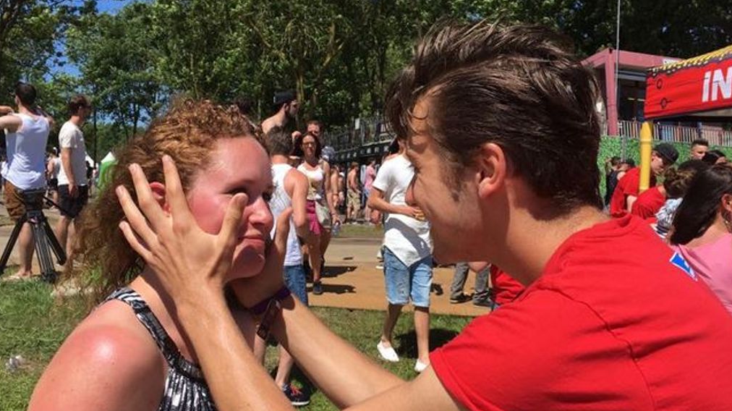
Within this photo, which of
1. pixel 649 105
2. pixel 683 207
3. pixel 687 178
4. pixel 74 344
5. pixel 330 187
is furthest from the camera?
pixel 330 187

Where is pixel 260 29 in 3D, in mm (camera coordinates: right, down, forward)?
(-3353, -5612, 22122)

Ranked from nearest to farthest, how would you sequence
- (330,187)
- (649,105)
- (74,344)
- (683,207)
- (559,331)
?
(559,331) < (74,344) < (683,207) < (649,105) < (330,187)

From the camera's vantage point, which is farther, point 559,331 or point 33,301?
point 33,301

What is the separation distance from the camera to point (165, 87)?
110 feet

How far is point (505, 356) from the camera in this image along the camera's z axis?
3.92 ft

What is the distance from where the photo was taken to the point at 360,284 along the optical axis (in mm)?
8553

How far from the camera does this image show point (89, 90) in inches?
1829

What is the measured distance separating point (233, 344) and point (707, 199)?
9.99 feet

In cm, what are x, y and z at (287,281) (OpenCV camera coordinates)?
(-56, 54, 497)

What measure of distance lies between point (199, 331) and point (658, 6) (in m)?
30.7

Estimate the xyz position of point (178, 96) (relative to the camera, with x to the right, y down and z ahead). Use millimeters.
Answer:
(-543, -315, 2009)

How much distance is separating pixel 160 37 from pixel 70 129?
21.1 m

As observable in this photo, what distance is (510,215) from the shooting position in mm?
1449

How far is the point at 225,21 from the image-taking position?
23.7m

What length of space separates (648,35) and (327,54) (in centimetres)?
1431

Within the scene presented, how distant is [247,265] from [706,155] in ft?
23.2

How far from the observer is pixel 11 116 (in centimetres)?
686

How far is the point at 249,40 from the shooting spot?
77.4 ft

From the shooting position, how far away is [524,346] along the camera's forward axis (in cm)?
119

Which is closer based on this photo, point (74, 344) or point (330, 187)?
point (74, 344)

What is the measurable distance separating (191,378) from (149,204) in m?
0.40
